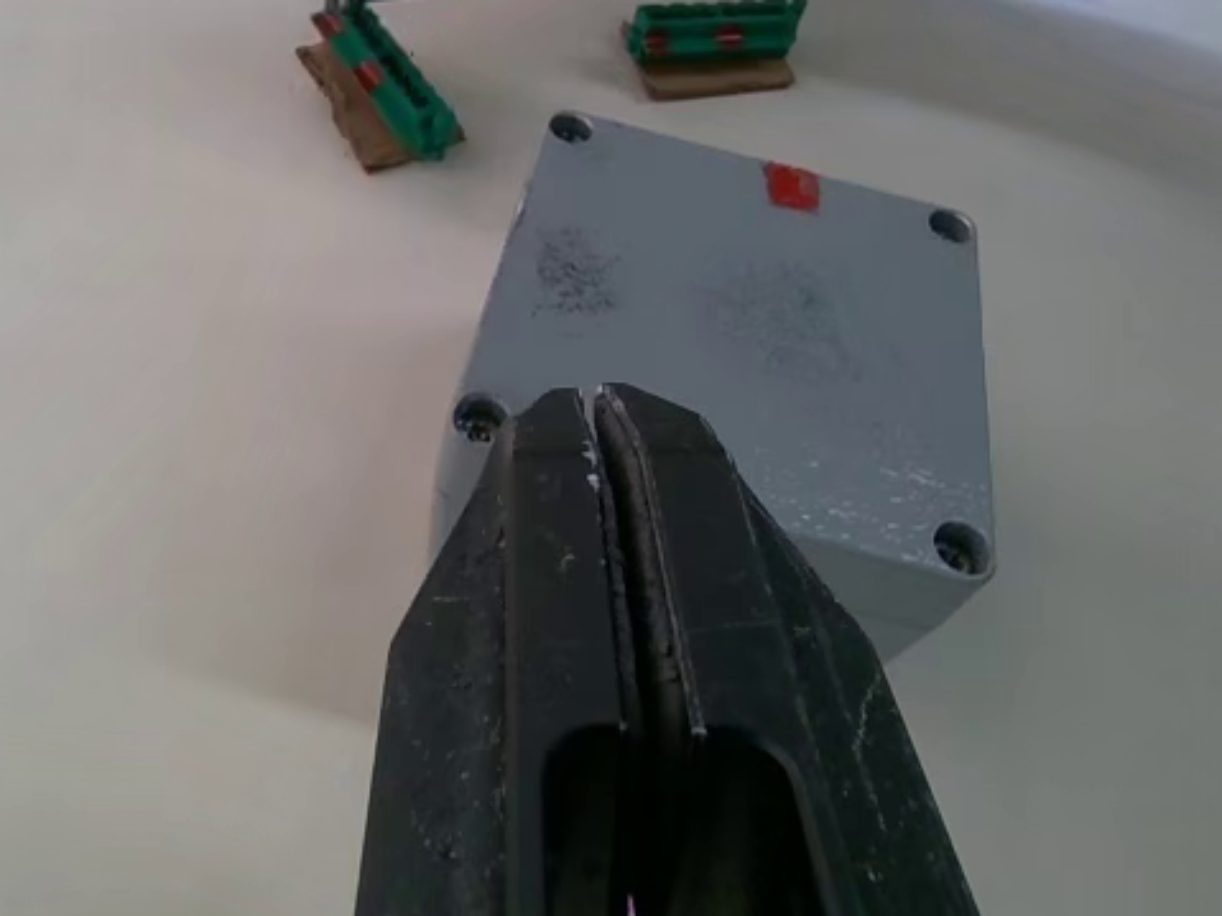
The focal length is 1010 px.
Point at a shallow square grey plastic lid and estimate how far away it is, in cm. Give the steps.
Position in the image: (812, 327)
Edge pixels: (492, 284), (989, 456)
Size in pixels = sqrt((989 - 492)**2 + (456 - 284)**2) = 526 px
True size ~ 7.2 cm
Distance from the camera = focal length * true size / size in pixels = 1010 * 7.2 / 526 = 13.8 cm
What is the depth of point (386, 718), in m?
0.061
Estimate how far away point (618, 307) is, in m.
0.144
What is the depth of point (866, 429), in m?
0.136
